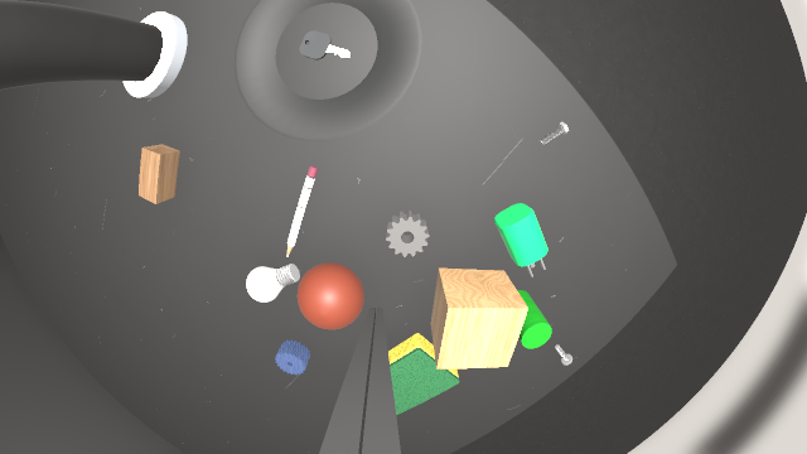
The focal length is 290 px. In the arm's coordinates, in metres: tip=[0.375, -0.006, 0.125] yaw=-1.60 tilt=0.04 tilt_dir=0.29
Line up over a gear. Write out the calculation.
Gear: pixel (407, 241)
Where the gripper would land: (387, 231)
Error right in the picture: about 0.015 m
Error up in the picture: about -0.010 m
Picture right, in the arm's axes = (cos(yaw), sin(yaw)) = (cos(-1.60), sin(-1.60)) = (-0.029, -1.000)
Picture up, in the arm's axes = (-sin(yaw), cos(yaw)) = (1.000, -0.029)
Move = error right * picture right + error up * picture up = 0.015 * (-0.029, -1.000) + (-0.010) * (1.000, -0.029) = (-0.010, -0.015) m
Goal = tip + move = (0.375, -0.006) + (-0.010, -0.015) = (0.365, -0.021) m
Length of the move = sqrt((-0.010)^2 + (-0.015)^2) = 0.018 m
Lined up to begin with (within 0.02 m)? 0.018 < 0.02, so yes
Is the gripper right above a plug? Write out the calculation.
Plug: pixel (522, 235)
Where the gripper would land: (387, 231)
Error right in the picture: about 0.103 m
Error up in the picture: about 0.004 m
Picture right, in the arm's axes = (cos(yaw), sin(yaw)) = (cos(-1.60), sin(-1.60)) = (-0.029, -1.000)
Picture up, in the arm's axes = (-sin(yaw), cos(yaw)) = (1.000, -0.029)
Move = error right * picture right + error up * picture up = 0.103 * (-0.029, -1.000) + 0.004 * (1.000, -0.029) = (0.001, -0.103) m
Goal = tip + move = (0.375, -0.006) + (0.001, -0.103) = (0.376, -0.109) m
Length of the move = sqrt(0.001^2 + (-0.103)^2) = 0.103 m
Lined up (within 0.02 m)? 0.103 >= 0.02, so no
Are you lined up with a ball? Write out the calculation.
Ball: pixel (330, 295)
Where the gripper would land: (387, 231)
Error right in the picture: about -0.042 m
Error up in the picture: about -0.038 m
Picture right, in the arm's axes = (cos(yaw), sin(yaw)) = (cos(-1.60), sin(-1.60)) = (-0.029, -1.000)
Picture up, in the arm's axes = (-sin(yaw), cos(yaw)) = (1.000, -0.029)
Move = error right * picture right + error up * picture up = -0.042 * (-0.029, -1.000) + (-0.038) * (1.000, -0.029) = (-0.037, 0.043) m
Goal = tip + move = (0.375, -0.006) + (-0.037, 0.043) = (0.338, 0.037) m
Length of the move = sqrt((-0.037)^2 + 0.043^2) = 0.057 m
Lined up (within 0.02 m)? 0.057 >= 0.02, so no
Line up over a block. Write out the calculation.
Block: pixel (476, 318)
Where the gripper would land: (387, 231)
Error right in the picture: about 0.064 m
Error up in the picture: about -0.050 m
Picture right, in the arm's axes = (cos(yaw), sin(yaw)) = (cos(-1.60), sin(-1.60)) = (-0.029, -1.000)
Picture up, in the arm's axes = (-sin(yaw), cos(yaw)) = (1.000, -0.029)
Move = error right * picture right + error up * picture up = 0.064 * (-0.029, -1.000) + (-0.050) * (1.000, -0.029) = (-0.052, -0.063) m
Goal = tip + move = (0.375, -0.006) + (-0.052, -0.063) = (0.323, -0.069) m
Length of the move = sqrt((-0.052)^2 + (-0.063)^2) = 0.082 m
Lined up to begin with (within 0.02 m)? 0.082 >= 0.02, so no
